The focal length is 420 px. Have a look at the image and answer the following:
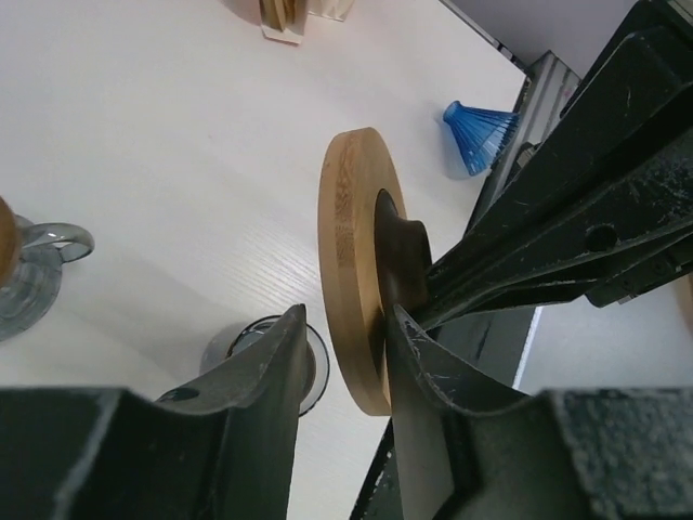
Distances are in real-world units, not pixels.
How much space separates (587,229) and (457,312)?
60 millimetres

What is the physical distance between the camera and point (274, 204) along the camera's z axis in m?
0.455

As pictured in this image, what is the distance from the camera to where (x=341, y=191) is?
0.449 feet

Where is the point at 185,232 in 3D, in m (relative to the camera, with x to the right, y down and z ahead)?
(-0.161, -0.030, 0.412)

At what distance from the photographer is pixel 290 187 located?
1.531ft

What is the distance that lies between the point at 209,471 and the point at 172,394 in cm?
2.1

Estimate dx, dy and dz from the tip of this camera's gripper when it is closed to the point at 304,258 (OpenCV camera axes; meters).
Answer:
(-0.047, -0.023, 0.304)

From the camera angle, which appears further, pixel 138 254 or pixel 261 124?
pixel 261 124

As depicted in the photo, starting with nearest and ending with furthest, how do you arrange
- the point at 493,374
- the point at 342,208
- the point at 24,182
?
the point at 342,208, the point at 24,182, the point at 493,374

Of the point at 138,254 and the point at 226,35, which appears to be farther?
the point at 226,35

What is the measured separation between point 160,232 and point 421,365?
37.3cm

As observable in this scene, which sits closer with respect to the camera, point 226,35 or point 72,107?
point 72,107

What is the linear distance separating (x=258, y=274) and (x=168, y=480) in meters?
0.391

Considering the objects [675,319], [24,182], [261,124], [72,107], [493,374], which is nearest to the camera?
[24,182]

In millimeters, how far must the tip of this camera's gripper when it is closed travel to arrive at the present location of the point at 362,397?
29

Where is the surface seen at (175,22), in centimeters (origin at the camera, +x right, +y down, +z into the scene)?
(-19.3, -26.6, 46.3)

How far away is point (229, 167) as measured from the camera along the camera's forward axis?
0.445 m

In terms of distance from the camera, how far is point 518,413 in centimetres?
4.1

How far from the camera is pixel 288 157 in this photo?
0.475 metres

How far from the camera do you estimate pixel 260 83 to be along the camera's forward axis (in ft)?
1.589

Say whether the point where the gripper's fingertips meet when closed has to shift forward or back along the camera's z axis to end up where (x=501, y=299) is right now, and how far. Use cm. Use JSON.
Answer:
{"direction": "forward", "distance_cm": 2.9}

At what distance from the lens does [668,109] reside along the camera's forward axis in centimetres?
11.2

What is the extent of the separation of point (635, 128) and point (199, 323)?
368 millimetres

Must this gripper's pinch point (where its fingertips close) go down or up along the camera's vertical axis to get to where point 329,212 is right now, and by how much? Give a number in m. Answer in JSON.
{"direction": "up", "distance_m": 0.034}

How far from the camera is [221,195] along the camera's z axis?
435mm

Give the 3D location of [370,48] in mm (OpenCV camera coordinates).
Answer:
(28, -288, 563)

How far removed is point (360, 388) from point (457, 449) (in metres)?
0.095
